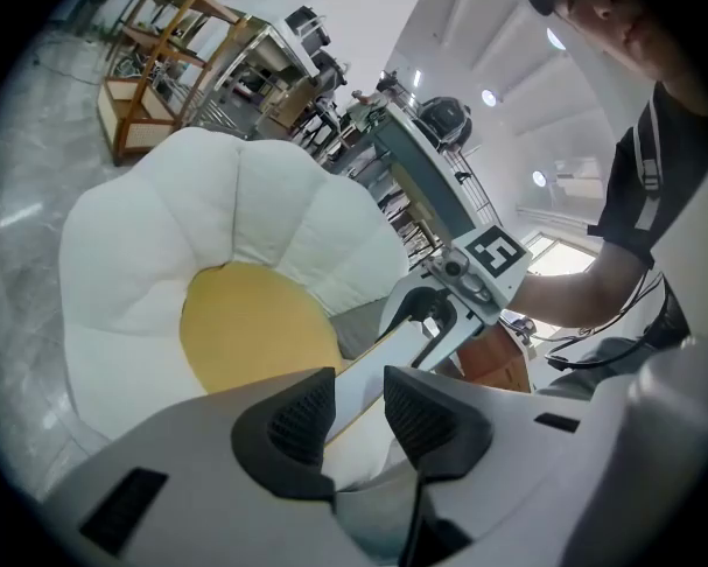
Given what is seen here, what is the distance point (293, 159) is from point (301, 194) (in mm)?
98

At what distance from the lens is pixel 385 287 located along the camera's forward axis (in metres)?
0.595

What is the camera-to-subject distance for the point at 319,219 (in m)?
0.484

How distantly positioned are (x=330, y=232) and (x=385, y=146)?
1.116ft

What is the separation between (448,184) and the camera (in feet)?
1.597

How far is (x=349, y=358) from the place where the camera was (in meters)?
0.503

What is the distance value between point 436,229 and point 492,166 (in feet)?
21.967

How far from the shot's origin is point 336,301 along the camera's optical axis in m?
0.567

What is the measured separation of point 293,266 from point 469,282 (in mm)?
449

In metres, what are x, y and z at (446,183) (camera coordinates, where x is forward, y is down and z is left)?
(0.489, -0.327, -0.300)

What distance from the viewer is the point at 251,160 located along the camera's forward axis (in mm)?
322

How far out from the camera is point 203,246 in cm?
24.6

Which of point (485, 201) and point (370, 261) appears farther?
point (485, 201)

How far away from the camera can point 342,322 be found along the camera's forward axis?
555 millimetres

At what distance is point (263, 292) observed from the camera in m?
0.377

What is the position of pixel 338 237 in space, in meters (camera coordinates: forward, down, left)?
(0.520, -0.139, 0.046)

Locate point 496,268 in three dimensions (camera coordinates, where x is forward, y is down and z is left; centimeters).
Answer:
(15.4, -1.5, -14.9)

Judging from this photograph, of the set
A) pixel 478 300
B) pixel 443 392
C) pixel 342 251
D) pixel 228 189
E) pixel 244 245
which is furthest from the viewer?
pixel 342 251

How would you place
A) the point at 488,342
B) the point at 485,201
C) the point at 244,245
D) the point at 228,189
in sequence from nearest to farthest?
the point at 228,189, the point at 244,245, the point at 488,342, the point at 485,201

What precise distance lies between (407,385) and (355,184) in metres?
0.604

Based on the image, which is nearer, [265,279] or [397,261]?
[265,279]

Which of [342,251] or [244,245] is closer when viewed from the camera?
[244,245]

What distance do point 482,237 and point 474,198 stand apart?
698.0 centimetres
